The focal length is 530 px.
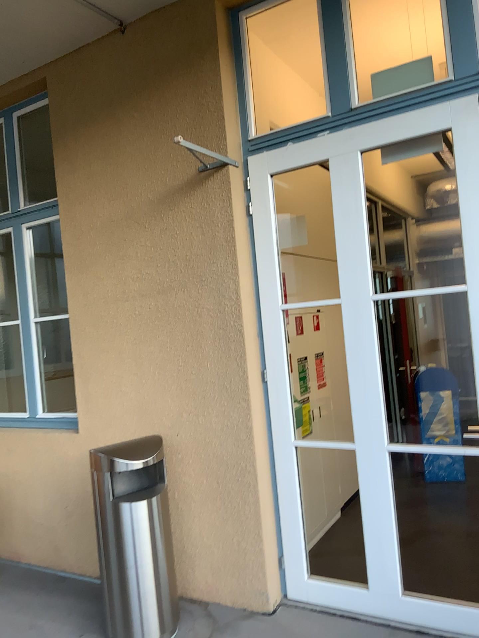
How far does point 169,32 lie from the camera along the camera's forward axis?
10.5 ft

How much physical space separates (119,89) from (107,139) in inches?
12.6

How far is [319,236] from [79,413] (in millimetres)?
2455

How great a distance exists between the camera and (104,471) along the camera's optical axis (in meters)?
2.82

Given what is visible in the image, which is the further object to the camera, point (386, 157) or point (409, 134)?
point (386, 157)

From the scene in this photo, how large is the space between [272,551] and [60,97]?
3.26m

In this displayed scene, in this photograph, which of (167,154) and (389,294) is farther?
(167,154)

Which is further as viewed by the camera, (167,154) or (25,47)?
(25,47)

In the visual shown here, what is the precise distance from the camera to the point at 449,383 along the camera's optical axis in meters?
4.99

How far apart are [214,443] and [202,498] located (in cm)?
35

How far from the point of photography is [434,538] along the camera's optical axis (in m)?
3.82

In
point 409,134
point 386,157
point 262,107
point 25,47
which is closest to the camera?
point 409,134

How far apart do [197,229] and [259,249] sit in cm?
39

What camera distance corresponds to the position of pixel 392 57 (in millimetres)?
3805

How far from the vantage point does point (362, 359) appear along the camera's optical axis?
2811 millimetres

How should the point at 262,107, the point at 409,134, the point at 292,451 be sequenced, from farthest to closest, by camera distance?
the point at 262,107 > the point at 292,451 > the point at 409,134

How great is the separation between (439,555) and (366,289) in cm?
194

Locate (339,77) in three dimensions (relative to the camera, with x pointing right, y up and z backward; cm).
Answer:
(54, 126, -284)

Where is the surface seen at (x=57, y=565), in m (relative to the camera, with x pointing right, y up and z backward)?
(-1.29, -1.81, -3.79)

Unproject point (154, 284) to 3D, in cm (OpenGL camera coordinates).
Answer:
(-52, 17, -330)

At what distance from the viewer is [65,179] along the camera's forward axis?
3.66 metres

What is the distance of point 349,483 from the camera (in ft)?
14.0

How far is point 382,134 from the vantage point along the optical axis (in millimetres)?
2707
